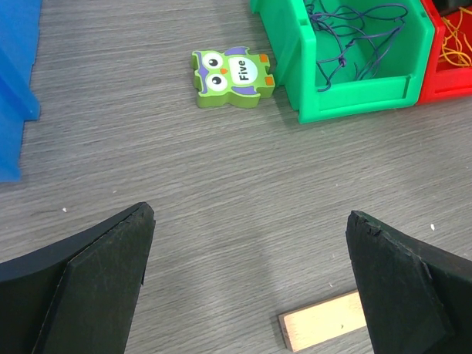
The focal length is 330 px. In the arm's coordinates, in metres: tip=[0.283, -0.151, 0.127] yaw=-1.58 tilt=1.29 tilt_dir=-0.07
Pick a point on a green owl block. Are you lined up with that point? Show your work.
Green owl block: at (234, 79)
Where the gripper would land if lowered straight down: (222, 260)
Offset right in the picture ≈ 0.003 m
Offset up in the picture ≈ 0.151 m
Picture right, in the arm's axes = (cos(yaw), sin(yaw)) = (cos(-1.58), sin(-1.58)) = (-0.009, -1.000)
Picture up, in the arm's axes = (-sin(yaw), cos(yaw)) = (1.000, -0.009)
Move = offset right × picture right + offset up × picture up = 0.003 × (-0.009, -1.000) + 0.151 × (1.000, -0.009) = (0.151, -0.004) m
Goal = tip + move = (0.283, -0.151) + (0.151, -0.004) = (0.434, -0.155) m
Length of the move = √(0.151² + (-0.004)²) = 0.151 m
Lined up (within 0.02 m)? 0.151 ≥ 0.02, so no
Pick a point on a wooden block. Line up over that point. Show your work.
Wooden block: at (325, 320)
Where the gripper would land if lowered straight down: (222, 260)
Offset right in the picture ≈ 0.073 m
Offset up in the picture ≈ -0.042 m
Picture right, in the arm's axes = (cos(yaw), sin(yaw)) = (cos(-1.58), sin(-1.58)) = (-0.009, -1.000)
Picture up, in the arm's axes = (-sin(yaw), cos(yaw)) = (1.000, -0.009)
Move = offset right × picture right + offset up × picture up = 0.073 × (-0.009, -1.000) + (-0.042) × (1.000, -0.009) = (-0.043, -0.073) m
Goal = tip + move = (0.283, -0.151) + (-0.043, -0.073) = (0.240, -0.224) m
Length of the move = √((-0.043)² + (-0.073)²) = 0.085 m
Lined up before moving (within 0.02 m)? 0.085 ≥ 0.02, so no
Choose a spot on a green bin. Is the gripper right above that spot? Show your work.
Green bin: at (389, 91)
Where the gripper would land if lowered straight down: (222, 260)
Offset right in the picture ≈ 0.138 m
Offset up in the picture ≈ 0.143 m
Picture right, in the arm's axes = (cos(yaw), sin(yaw)) = (cos(-1.58), sin(-1.58)) = (-0.009, -1.000)
Picture up, in the arm's axes = (-sin(yaw), cos(yaw)) = (1.000, -0.009)
Move = offset right × picture right + offset up × picture up = 0.138 × (-0.009, -1.000) + 0.143 × (1.000, -0.009) = (0.142, -0.139) m
Goal = tip + move = (0.283, -0.151) + (0.142, -0.139) = (0.425, -0.290) m
Length of the move = √(0.142² + (-0.139)²) = 0.199 m
Lined up (within 0.02 m)? 0.199 ≥ 0.02, so no
